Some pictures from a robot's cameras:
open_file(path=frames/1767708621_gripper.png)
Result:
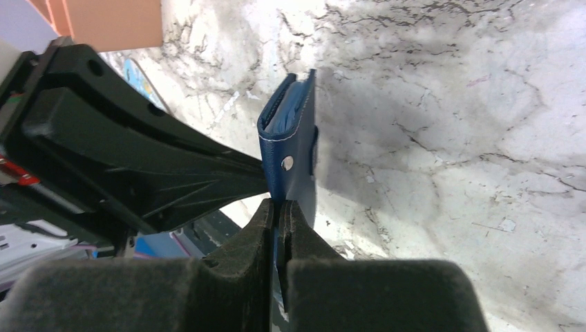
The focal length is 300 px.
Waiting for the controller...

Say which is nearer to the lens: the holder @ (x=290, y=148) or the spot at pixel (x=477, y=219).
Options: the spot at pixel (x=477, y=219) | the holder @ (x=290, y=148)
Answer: the holder @ (x=290, y=148)
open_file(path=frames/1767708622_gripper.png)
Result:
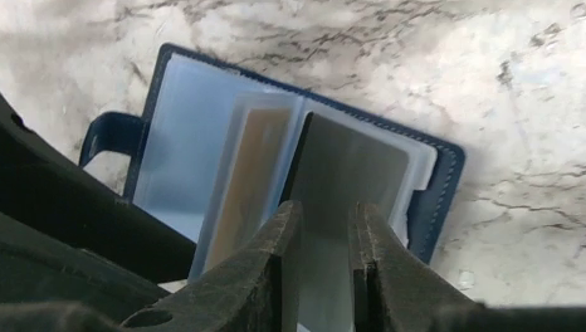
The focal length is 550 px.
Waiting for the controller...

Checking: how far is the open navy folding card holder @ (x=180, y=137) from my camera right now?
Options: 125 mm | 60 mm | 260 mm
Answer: 260 mm
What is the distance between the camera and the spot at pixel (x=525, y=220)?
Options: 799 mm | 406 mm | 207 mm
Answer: 207 mm
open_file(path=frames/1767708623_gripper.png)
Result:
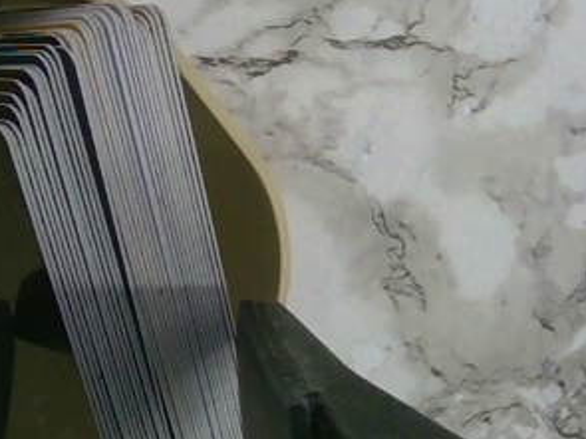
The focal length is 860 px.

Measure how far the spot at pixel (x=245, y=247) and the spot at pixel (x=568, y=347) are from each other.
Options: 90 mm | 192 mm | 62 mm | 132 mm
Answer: 192 mm
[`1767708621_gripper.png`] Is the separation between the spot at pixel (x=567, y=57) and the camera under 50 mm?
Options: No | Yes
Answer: No
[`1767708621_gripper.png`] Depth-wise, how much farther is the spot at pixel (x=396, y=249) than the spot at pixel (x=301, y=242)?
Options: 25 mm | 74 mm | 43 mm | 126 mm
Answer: 126 mm
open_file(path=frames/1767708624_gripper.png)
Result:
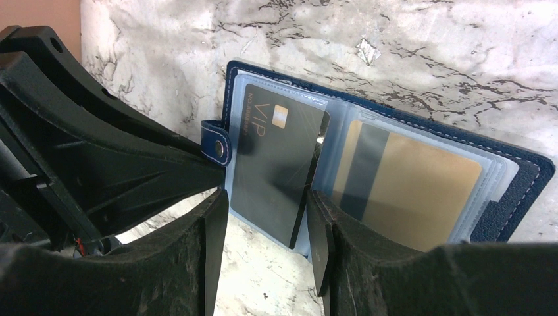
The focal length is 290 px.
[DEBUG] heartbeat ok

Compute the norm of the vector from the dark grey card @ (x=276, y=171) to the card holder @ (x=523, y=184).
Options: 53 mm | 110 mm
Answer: 110 mm
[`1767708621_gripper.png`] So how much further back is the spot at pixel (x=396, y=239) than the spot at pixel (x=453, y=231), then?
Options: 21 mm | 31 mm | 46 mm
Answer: 31 mm
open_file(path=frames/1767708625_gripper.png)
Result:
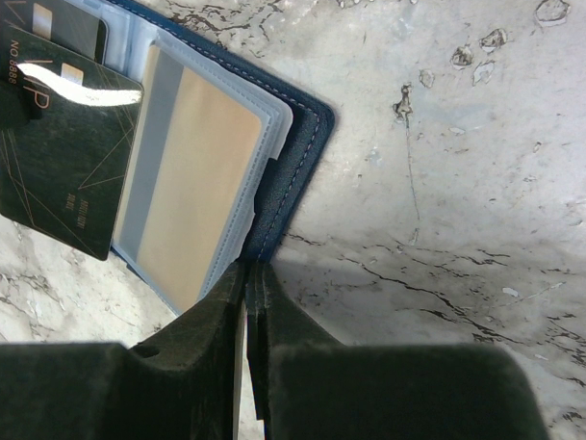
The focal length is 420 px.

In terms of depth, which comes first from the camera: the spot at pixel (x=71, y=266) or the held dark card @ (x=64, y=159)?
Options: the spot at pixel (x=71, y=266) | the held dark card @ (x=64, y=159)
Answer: the held dark card @ (x=64, y=159)
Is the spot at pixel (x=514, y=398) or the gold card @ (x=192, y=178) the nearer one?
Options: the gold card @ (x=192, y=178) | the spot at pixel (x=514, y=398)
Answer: the spot at pixel (x=514, y=398)
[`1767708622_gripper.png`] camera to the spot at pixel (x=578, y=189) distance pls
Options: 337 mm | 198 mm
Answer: 198 mm
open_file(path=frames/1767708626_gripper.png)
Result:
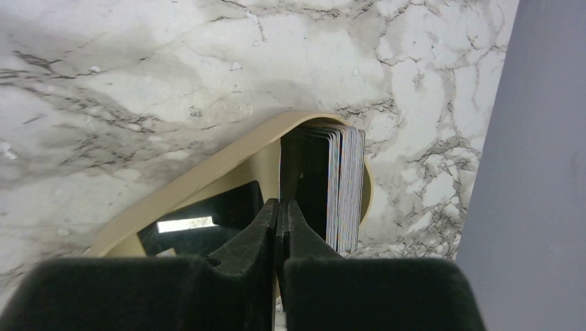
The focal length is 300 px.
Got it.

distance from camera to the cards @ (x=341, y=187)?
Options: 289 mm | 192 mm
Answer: 192 mm
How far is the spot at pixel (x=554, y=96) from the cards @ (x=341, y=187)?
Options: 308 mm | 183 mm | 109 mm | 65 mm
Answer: 308 mm
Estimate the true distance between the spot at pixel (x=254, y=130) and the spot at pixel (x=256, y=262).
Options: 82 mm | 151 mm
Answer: 151 mm
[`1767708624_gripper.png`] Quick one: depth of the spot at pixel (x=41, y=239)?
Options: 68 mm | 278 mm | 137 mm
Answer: 137 mm
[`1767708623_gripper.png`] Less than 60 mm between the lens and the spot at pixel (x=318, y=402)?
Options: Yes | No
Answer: No
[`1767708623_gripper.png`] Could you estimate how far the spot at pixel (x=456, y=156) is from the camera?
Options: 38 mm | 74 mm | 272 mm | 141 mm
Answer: 272 mm
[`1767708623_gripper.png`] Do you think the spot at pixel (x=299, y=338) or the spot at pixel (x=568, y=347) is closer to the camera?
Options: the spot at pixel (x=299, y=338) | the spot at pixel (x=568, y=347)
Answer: the spot at pixel (x=299, y=338)
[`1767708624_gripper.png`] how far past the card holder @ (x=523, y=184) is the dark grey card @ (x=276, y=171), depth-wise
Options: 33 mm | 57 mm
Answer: 57 mm
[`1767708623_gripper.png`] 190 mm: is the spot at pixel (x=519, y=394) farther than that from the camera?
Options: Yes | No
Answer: Yes
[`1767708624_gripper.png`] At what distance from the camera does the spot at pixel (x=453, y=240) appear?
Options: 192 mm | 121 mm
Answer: 121 mm
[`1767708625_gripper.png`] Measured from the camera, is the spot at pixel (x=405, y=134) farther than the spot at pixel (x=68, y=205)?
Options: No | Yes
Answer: No
